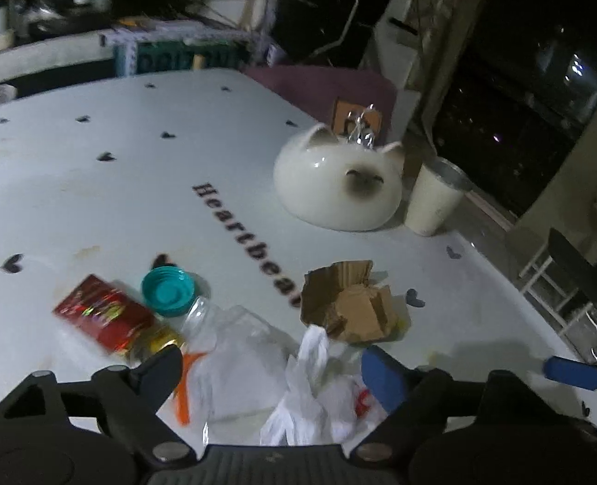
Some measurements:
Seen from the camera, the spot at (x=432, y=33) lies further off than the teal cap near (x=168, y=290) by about 114.6 centimetres.
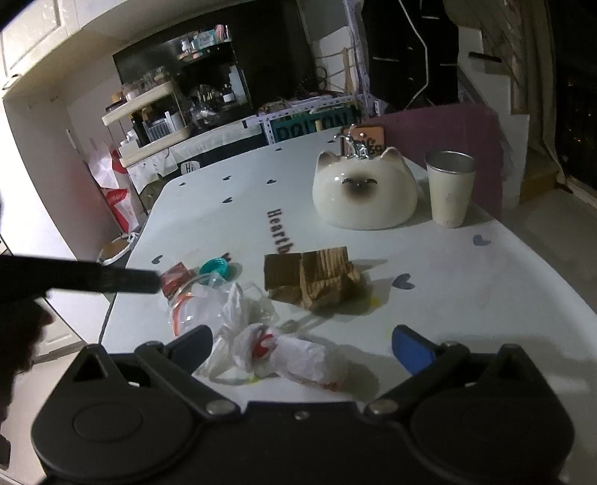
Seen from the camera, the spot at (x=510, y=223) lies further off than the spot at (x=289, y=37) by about 30.4 centimetres.
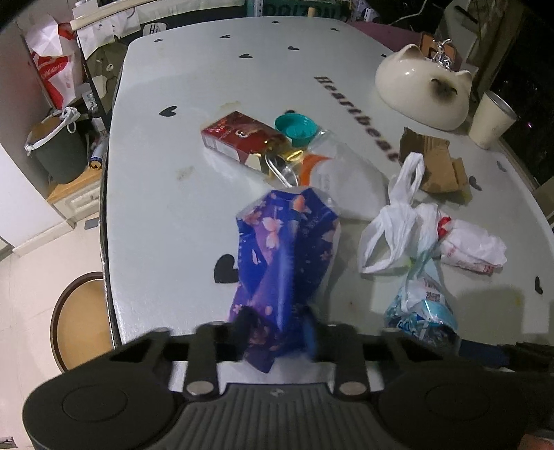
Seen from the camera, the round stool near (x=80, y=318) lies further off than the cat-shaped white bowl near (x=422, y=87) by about 17.7 centimetres.
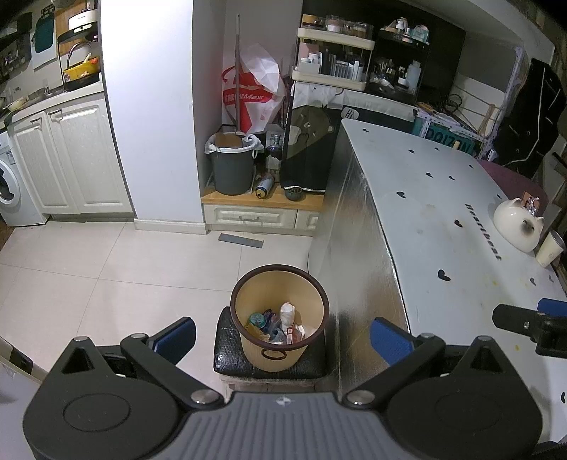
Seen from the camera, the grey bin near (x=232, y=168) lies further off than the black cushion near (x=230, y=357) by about 38.6 centimetres.
